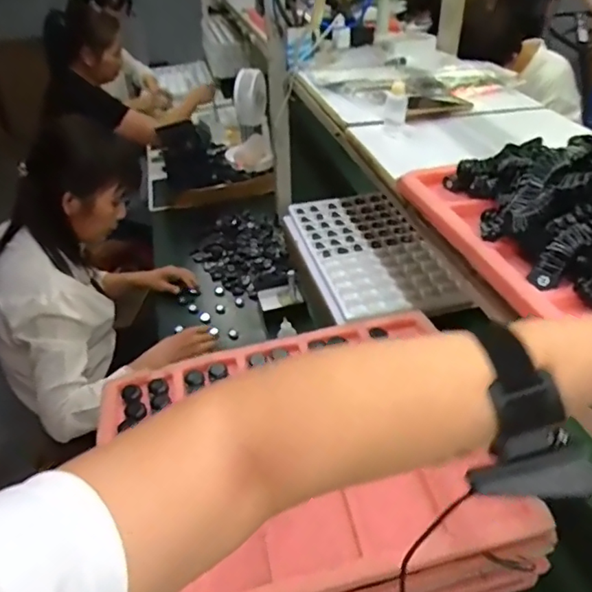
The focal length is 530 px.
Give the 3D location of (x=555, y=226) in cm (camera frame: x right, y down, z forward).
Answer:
(25.7, -6.9, 52.6)

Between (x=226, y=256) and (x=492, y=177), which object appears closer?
(x=492, y=177)

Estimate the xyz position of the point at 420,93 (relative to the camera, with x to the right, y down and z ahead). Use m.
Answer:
(0.242, -0.393, 1.030)

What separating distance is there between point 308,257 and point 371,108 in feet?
1.289

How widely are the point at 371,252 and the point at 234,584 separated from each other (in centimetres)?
85.8

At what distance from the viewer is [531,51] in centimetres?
159.7

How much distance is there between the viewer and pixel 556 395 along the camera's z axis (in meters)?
0.280

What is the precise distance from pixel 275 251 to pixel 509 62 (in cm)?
88.5

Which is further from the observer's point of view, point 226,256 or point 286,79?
point 226,256

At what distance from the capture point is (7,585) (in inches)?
7.44

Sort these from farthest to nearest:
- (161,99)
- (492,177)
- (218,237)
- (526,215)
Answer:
1. (161,99)
2. (218,237)
3. (492,177)
4. (526,215)

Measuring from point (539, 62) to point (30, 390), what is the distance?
1642 millimetres

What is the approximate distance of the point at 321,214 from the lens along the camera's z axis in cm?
137.4

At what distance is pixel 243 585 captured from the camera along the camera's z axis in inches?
21.13

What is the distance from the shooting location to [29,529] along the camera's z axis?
0.209 meters

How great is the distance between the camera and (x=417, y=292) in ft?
3.756

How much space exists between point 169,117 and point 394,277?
4.606 feet

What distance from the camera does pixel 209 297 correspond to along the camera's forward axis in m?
1.297

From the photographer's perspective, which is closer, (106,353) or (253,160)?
(106,353)

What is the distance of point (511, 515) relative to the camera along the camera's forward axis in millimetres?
579

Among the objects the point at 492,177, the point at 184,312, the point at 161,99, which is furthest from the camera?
the point at 161,99

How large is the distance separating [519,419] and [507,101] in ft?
2.984

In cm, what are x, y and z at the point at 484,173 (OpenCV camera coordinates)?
(23.6, -15.3, 66.4)
